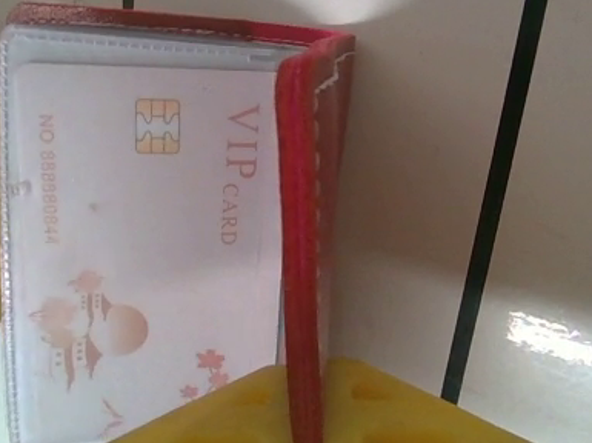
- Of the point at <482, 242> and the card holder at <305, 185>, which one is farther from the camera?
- That would be the point at <482, 242>.
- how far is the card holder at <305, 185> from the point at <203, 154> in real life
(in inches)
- Just about 2.2 in.
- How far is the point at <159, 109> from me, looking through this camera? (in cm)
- About 11.5 cm.
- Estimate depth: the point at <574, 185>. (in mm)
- Estimated at 114 mm.
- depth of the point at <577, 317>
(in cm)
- Roughly 12.0 cm.
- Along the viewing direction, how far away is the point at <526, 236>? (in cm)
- It's about 12.1 cm away.
